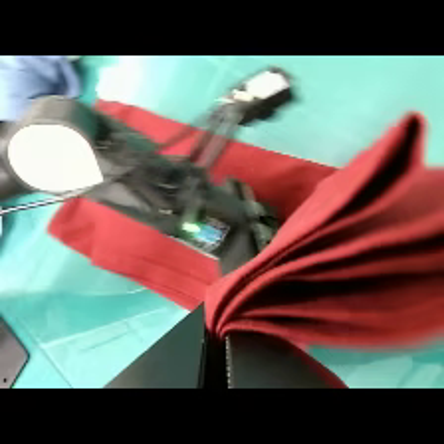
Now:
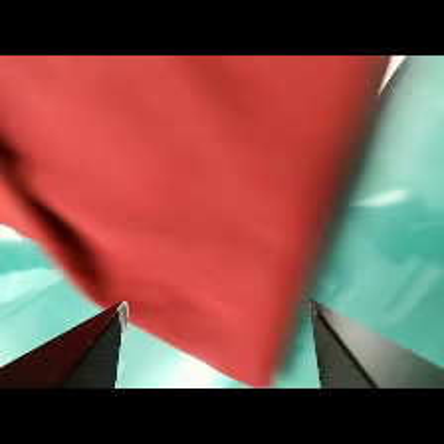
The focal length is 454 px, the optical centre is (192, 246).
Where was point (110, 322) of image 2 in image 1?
on the gripper
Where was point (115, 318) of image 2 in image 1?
on the gripper
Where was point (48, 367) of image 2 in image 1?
on the gripper
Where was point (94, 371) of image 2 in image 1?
on the gripper
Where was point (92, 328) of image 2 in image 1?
on the gripper
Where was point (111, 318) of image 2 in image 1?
on the gripper
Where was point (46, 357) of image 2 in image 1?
on the gripper
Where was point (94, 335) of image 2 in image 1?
on the gripper
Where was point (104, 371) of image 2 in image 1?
on the gripper
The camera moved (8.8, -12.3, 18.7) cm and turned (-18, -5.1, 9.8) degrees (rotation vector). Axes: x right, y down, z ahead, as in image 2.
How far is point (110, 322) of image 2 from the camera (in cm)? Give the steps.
Same point in image 1: it moves with the camera, so can't triangulate
Depth by eye ≈ 14.5 cm
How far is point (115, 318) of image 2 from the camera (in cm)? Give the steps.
Same point in image 1: it moves with the camera, so can't triangulate
Depth by eye ≈ 15.1 cm
